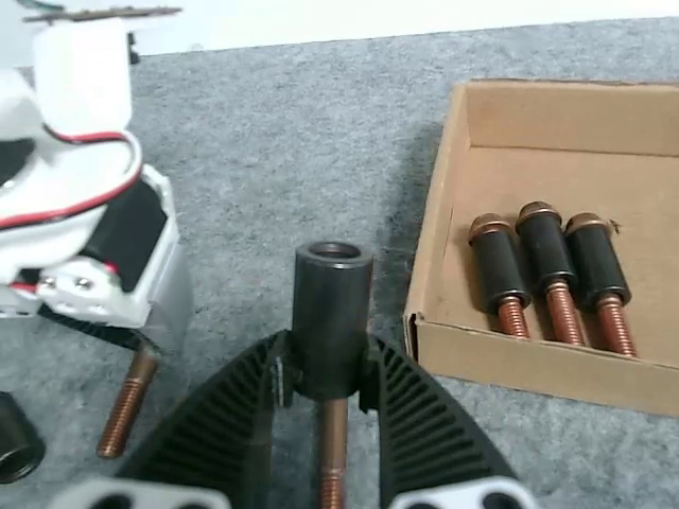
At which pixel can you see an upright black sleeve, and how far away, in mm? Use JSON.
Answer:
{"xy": [334, 308], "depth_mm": 116}

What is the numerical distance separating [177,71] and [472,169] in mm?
261

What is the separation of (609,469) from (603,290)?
0.214 ft

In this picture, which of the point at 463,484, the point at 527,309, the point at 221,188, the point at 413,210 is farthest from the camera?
the point at 221,188

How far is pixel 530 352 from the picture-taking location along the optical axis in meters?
0.158

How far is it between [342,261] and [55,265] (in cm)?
7.9

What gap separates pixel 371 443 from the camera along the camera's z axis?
17.4 cm

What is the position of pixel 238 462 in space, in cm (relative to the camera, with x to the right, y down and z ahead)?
(-2.0, 3.6, 8.4)

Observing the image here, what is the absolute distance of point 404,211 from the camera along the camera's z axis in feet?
0.827

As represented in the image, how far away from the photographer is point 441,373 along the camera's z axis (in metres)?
0.188

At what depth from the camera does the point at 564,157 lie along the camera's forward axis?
263 millimetres

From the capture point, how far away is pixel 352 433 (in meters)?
0.177

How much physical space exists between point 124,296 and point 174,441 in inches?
2.90

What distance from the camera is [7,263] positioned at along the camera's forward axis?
0.124 metres

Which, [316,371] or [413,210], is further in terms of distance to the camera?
[413,210]

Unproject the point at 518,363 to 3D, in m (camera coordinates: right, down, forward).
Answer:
(0.057, 0.037, 0.165)

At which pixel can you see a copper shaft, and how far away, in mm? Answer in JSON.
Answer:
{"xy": [334, 439], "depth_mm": 170}

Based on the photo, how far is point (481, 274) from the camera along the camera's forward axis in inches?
8.12

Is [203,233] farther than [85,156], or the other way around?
[203,233]
